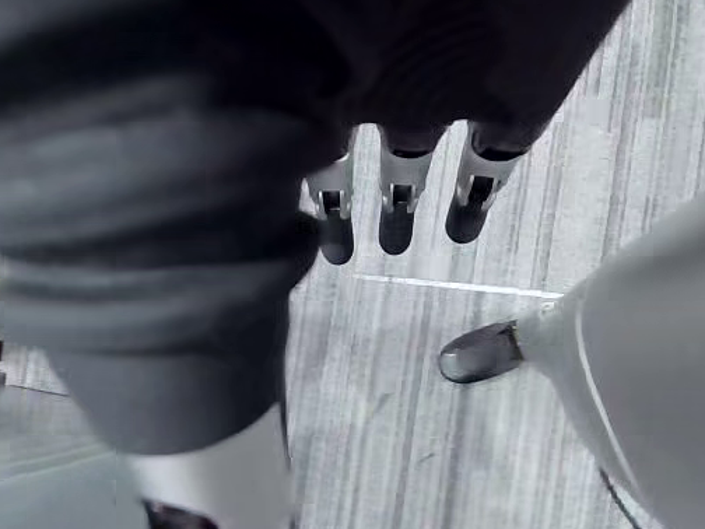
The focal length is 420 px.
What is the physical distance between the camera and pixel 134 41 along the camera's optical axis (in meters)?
0.04

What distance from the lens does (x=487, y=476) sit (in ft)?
1.82

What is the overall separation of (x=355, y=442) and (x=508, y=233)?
37.7 cm

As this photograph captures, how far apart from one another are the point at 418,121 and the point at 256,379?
5.9cm

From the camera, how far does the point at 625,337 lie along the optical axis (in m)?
0.16

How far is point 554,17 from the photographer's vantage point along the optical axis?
0.07m

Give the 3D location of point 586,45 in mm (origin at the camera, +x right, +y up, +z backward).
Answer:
(42, 39, -76)

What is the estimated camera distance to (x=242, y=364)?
0.207 feet

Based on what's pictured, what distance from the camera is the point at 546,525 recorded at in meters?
0.53

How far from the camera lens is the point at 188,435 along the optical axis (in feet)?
0.20

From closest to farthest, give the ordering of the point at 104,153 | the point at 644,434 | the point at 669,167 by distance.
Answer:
the point at 104,153 → the point at 644,434 → the point at 669,167

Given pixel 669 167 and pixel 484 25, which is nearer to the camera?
pixel 484 25

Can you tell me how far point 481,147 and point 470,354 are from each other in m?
0.46

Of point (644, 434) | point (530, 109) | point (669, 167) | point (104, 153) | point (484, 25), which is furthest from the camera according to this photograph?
point (669, 167)

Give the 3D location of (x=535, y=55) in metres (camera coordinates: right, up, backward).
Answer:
(0.032, 0.036, -0.074)

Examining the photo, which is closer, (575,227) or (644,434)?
(644,434)

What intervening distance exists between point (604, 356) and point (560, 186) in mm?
458

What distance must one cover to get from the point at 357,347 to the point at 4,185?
0.60m

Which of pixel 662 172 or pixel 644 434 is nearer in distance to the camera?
pixel 644 434

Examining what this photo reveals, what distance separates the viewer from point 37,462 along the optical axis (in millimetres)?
481

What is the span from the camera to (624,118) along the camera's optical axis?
1.816 ft

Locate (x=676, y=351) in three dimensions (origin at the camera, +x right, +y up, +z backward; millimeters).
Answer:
(108, -29, -134)

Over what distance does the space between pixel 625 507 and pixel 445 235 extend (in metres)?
0.43
